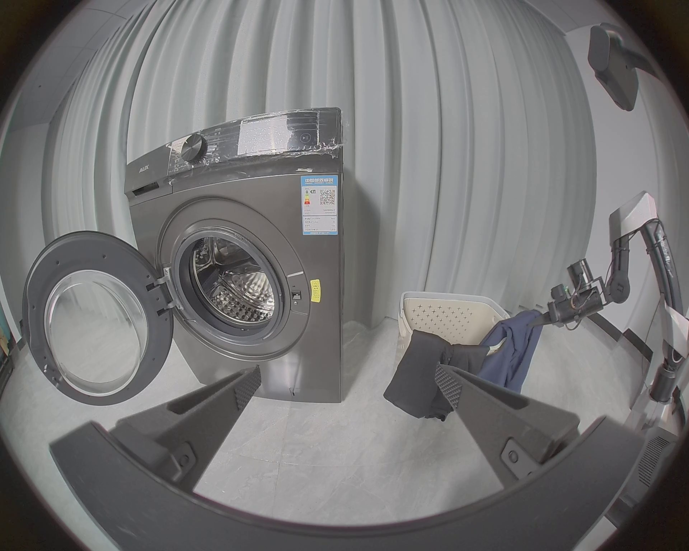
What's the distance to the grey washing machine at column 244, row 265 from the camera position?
The grey washing machine at column 244, row 265 is at a depth of 708 mm.
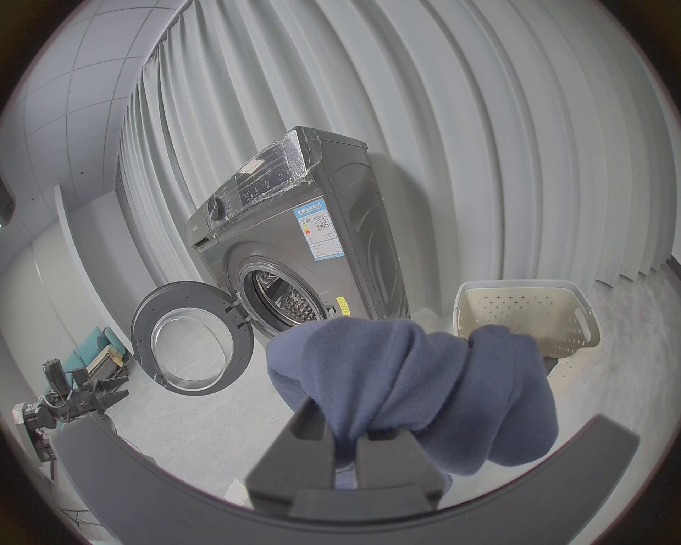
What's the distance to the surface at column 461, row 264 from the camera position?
The surface at column 461, row 264 is at a depth of 773 mm.
